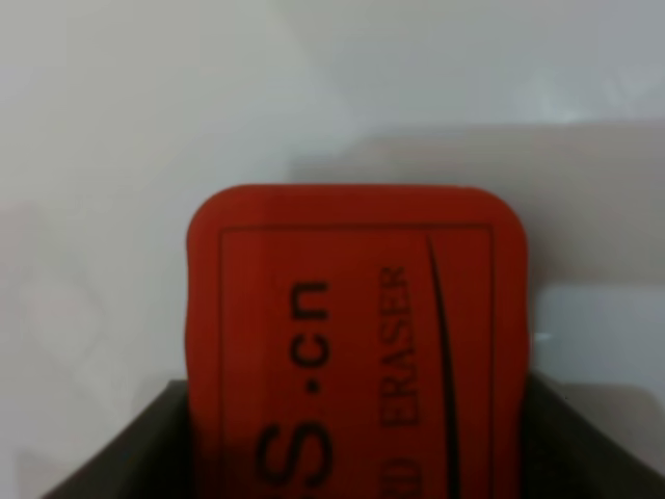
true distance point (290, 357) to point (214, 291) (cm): 1.8
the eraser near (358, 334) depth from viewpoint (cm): 11.1
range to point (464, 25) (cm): 12.3
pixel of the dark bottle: dark bottle not found
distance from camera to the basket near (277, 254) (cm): not visible
